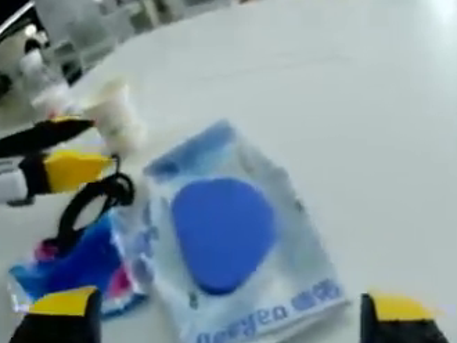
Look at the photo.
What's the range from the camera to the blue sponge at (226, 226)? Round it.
Roughly 0.22 meters.
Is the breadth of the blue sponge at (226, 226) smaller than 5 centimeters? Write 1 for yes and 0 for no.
0
